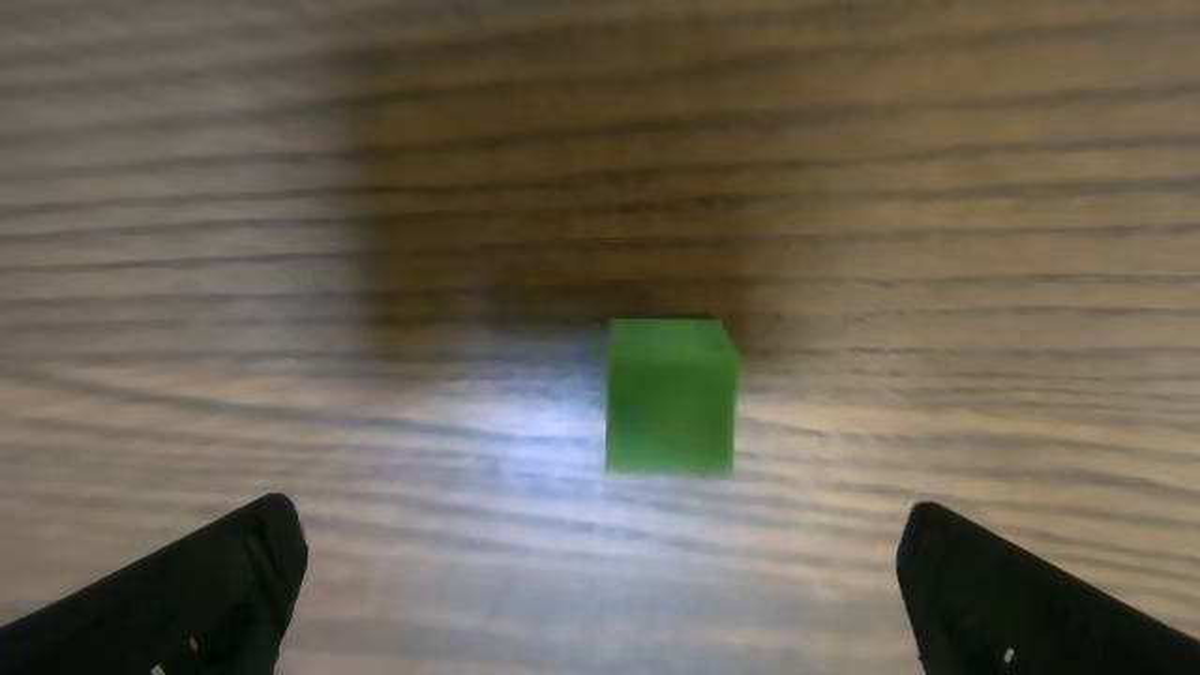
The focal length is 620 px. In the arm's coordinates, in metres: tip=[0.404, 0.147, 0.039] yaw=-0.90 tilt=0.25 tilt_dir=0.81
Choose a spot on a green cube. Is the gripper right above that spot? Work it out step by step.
Green cube: pixel (670, 398)
Spot straight below the gripper: (605, 455)
Error right in the picture ≈ 0.013 m
Error up in the picture ≈ 0.013 m
Picture right, in the arm's axes = (cos(yaw), sin(yaw)) = (cos(-0.90), sin(-0.90)) = (0.622, -0.783)
Picture up, in the arm's axes = (-sin(yaw), cos(yaw)) = (0.783, 0.622)
Move = error right × picture right + error up × picture up = 0.013 × (0.622, -0.783) + 0.013 × (0.783, 0.622) = (0.018, -0.002) m
Goal = tip + move = (0.404, 0.147) + (0.018, -0.002) = (0.422, 0.145) m
Length of the move = √(0.018² + (-0.002)²) = 0.018 m
Lined up (within 0.02 m)? 0.018 < 0.02, so yes
